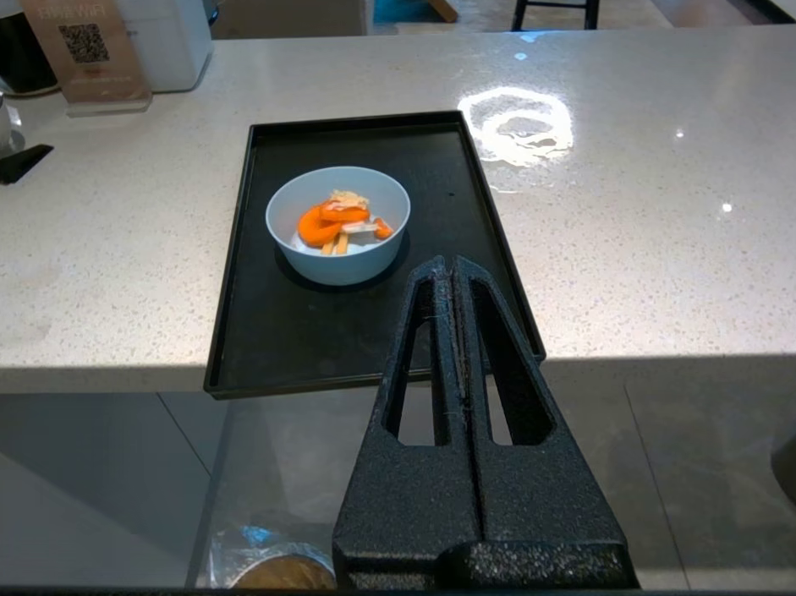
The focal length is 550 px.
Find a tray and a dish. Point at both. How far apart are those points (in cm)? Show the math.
Tray: pixel (282, 330), depth: about 43.9 cm
Dish: pixel (338, 224), depth: about 48.7 cm
Offset in the image plane: about 10.0 cm
Depth offset = 48.7 - 43.9 = 4.8 cm
Straight-line distance = sqrt(offset in the image plane^2 + depth offset^2) = sqrt(10.0^2 + 4.8^2) = 11.1 cm
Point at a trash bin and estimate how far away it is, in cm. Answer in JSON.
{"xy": [271, 560], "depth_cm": 84.7}
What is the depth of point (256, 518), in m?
1.163
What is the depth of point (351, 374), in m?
0.407
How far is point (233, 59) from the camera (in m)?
0.784
